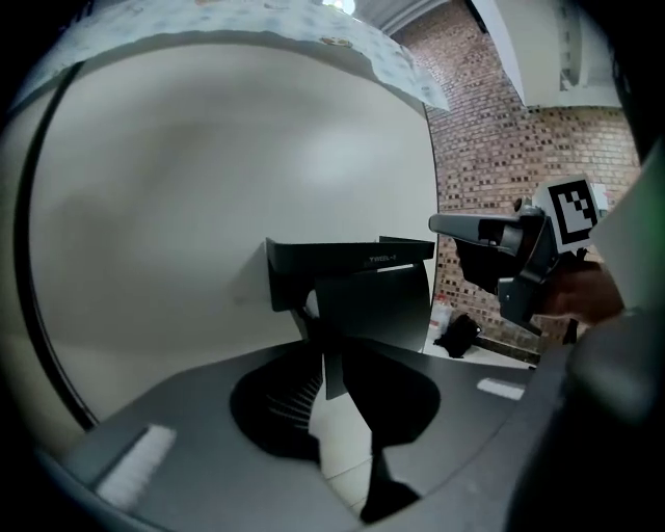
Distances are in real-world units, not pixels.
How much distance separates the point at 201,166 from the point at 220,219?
2.72 inches

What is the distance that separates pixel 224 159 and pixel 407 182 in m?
0.32

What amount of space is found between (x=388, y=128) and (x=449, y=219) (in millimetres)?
260

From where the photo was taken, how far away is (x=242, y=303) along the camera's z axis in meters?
0.17

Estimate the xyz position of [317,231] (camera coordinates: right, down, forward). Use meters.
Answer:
(-0.022, -0.045, 0.208)

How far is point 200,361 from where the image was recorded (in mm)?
145

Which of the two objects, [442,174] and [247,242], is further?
[442,174]

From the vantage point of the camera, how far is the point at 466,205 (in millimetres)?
1481

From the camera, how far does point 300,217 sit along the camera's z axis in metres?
0.20

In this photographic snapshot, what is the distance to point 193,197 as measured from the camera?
0.13m

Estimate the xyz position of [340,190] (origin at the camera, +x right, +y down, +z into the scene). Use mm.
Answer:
(10, -108, 217)

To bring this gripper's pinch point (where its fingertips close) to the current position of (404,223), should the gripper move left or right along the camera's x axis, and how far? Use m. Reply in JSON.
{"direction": "right", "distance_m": 0.134}

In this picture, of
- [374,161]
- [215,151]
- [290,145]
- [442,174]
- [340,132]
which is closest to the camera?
[215,151]

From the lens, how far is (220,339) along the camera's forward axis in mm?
159

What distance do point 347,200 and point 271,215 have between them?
11.3cm

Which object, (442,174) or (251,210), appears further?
(442,174)

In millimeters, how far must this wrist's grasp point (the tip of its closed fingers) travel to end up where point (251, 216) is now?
160

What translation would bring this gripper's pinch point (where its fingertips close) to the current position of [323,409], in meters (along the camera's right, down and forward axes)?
(-0.028, 0.243, 0.140)

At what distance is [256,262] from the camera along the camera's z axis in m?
0.17

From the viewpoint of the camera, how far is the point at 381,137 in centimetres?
24.4

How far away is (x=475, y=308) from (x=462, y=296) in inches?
8.50

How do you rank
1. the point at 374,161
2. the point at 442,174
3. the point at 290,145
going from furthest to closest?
the point at 442,174
the point at 374,161
the point at 290,145

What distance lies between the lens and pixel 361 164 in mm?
229

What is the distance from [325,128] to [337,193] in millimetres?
107

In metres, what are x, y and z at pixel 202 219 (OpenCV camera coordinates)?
(-0.145, -0.049, 0.140)

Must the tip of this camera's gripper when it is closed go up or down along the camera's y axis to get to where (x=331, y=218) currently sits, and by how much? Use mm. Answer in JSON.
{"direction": "up", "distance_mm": 118}
